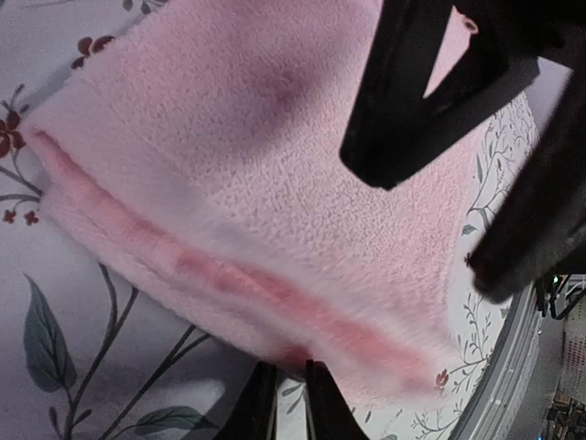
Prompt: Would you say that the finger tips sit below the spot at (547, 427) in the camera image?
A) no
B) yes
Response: A

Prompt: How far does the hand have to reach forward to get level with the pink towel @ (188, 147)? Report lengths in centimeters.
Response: 1.7 cm

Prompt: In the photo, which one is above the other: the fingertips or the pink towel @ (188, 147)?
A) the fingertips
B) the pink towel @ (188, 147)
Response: B

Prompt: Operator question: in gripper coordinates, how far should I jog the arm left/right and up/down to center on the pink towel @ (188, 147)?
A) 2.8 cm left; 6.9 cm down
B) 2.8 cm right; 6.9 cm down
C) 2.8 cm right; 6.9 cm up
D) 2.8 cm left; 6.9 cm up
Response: D

